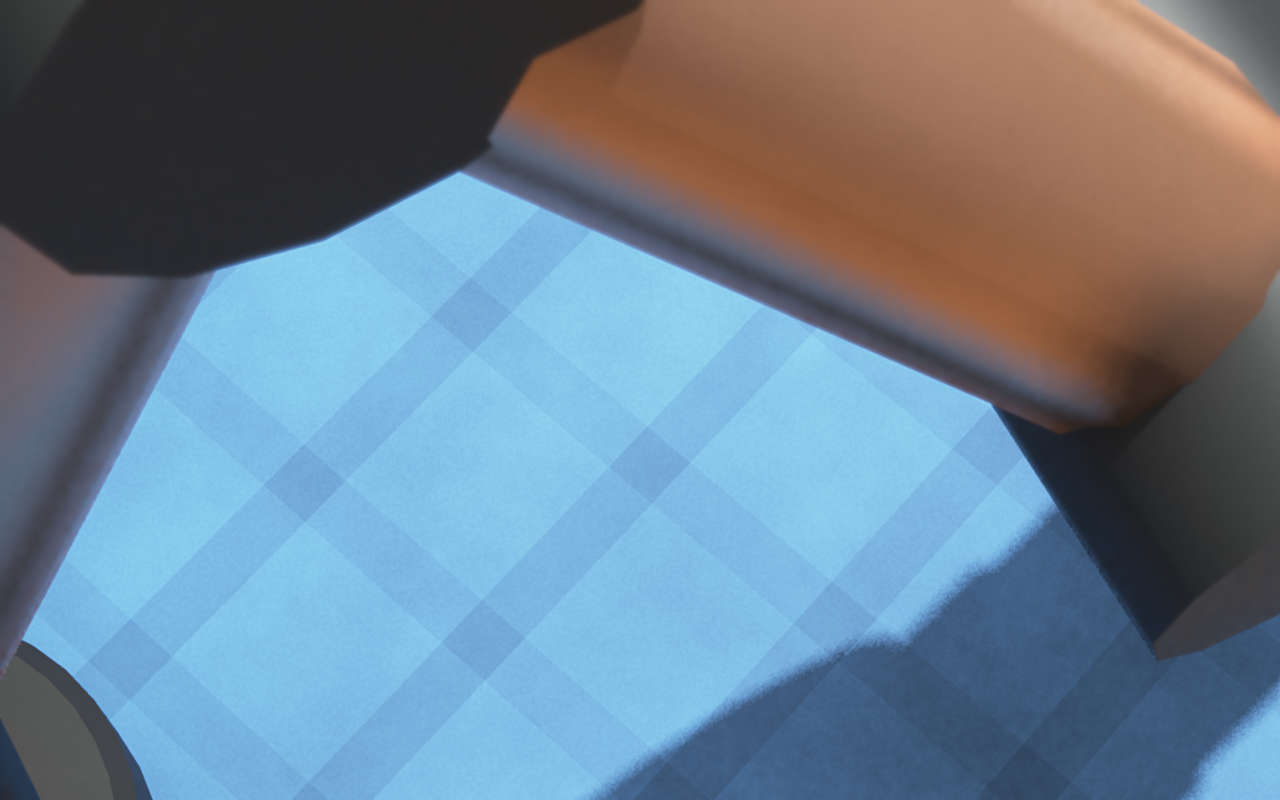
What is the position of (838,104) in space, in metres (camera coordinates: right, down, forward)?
(0.023, -0.034, 0.323)

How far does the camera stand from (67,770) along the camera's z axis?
0.551m

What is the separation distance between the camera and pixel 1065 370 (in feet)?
1.233

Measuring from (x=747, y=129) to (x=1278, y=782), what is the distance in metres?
0.313

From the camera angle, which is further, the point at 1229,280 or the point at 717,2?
the point at 1229,280

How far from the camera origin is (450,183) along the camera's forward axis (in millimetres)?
634

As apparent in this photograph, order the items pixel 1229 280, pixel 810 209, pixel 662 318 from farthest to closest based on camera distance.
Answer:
pixel 662 318
pixel 1229 280
pixel 810 209

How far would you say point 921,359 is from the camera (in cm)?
37.4

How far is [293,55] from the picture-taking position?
0.271 metres

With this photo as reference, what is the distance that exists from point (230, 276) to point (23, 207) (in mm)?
358

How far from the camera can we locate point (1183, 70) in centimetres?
37.0

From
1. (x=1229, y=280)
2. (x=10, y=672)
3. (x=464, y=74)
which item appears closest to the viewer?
(x=464, y=74)

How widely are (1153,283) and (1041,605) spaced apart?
0.239m

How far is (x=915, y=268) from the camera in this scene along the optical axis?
1.139 feet

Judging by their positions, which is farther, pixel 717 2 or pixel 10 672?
pixel 10 672

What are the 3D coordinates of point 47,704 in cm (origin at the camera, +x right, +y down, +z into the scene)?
(-11.7, 6.0, 55.5)

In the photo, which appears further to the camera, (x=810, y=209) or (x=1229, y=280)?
(x=1229, y=280)

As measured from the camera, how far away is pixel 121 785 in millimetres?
551

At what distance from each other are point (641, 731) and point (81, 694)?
11.6 centimetres

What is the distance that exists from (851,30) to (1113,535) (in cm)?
11.1

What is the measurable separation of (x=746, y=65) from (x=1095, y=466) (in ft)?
0.365

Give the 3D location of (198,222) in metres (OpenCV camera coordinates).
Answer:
(-0.046, -0.018, 0.290)

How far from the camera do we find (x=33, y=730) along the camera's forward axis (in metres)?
0.554
